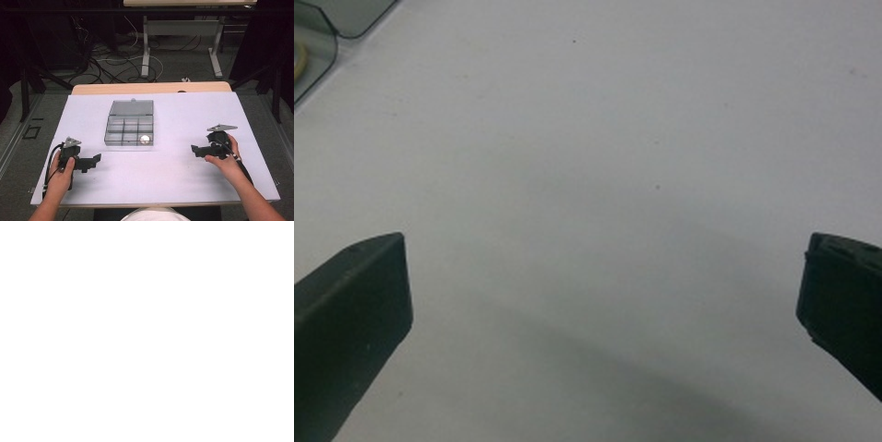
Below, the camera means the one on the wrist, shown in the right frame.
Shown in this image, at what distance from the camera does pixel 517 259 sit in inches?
5.96

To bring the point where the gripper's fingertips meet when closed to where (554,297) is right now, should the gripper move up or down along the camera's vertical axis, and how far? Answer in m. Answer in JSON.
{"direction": "down", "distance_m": 0.021}

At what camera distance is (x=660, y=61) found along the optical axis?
0.20m

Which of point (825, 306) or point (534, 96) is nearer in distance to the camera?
point (825, 306)

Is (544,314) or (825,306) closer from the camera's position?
(825,306)

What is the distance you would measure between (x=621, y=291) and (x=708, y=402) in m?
0.04

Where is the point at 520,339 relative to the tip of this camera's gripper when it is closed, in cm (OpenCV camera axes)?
(-2.6, 3.5, 2.5)

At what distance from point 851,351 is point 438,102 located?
0.18 m

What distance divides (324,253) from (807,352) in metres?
0.18

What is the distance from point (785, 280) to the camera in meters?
0.15

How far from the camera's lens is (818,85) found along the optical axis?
0.19 meters

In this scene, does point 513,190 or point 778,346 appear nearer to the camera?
point 778,346

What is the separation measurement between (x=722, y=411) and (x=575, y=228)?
0.259 feet

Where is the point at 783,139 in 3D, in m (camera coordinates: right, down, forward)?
(0.083, -0.035, 0.175)

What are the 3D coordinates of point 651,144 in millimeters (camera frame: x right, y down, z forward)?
(27, -33, 175)

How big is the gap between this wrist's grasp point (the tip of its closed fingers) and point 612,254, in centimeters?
4.0

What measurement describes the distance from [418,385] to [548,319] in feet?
0.16

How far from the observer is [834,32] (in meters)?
0.20

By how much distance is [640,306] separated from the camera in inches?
5.61

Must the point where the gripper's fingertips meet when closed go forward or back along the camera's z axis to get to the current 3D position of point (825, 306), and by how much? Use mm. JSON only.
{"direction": "back", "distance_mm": 28}

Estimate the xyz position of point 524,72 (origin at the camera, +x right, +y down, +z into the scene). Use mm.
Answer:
(-32, -74, 197)

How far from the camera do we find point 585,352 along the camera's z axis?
0.14m

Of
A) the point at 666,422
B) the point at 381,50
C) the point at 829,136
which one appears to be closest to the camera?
the point at 666,422

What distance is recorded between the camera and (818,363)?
133mm

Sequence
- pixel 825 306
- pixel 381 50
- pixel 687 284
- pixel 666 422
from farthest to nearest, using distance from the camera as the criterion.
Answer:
1. pixel 381 50
2. pixel 687 284
3. pixel 666 422
4. pixel 825 306

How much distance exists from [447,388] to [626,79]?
15.3cm

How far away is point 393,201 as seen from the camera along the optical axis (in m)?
0.16
